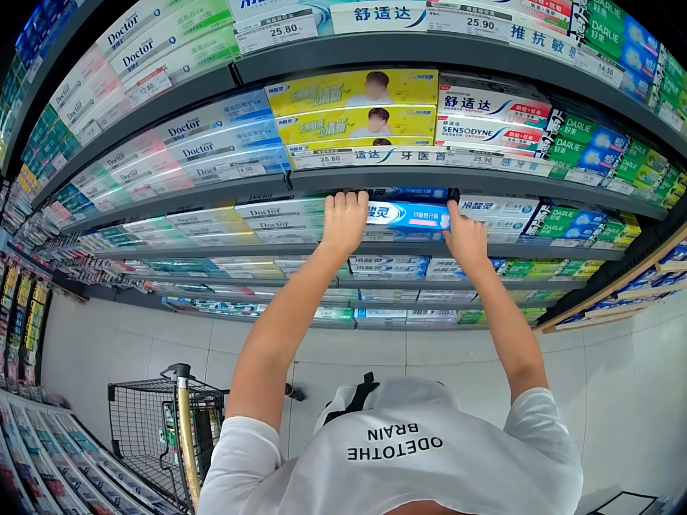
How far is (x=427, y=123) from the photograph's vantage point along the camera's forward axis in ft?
1.092

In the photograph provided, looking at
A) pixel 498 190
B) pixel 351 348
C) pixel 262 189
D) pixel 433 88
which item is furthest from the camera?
pixel 351 348

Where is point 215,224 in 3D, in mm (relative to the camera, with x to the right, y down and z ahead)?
(-329, -87, 623)

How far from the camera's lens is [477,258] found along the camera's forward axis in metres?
0.406

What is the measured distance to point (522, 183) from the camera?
44.0 centimetres

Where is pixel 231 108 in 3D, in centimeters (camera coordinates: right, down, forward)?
(-16.9, -22.7, 32.5)

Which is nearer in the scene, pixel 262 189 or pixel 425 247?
pixel 262 189

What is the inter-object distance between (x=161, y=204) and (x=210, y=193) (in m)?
0.211

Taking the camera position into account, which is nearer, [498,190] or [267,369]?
[267,369]

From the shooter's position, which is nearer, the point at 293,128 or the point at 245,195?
the point at 293,128

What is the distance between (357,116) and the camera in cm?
34.1

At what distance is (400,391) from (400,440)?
23.7cm

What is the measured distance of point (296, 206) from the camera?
21.23 inches

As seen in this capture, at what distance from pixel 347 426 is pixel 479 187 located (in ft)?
1.520

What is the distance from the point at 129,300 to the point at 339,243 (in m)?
2.352

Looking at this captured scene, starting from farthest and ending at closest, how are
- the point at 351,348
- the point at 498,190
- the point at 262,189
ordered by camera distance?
the point at 351,348, the point at 262,189, the point at 498,190

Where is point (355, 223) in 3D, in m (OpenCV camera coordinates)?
(0.020, -0.057, 0.441)

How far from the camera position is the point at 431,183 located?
46.7 centimetres

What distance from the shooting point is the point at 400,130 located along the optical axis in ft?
1.156

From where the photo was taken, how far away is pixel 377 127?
1.162ft

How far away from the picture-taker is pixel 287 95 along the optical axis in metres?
0.312

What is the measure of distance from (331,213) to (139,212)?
638 millimetres

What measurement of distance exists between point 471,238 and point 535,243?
1.058 ft
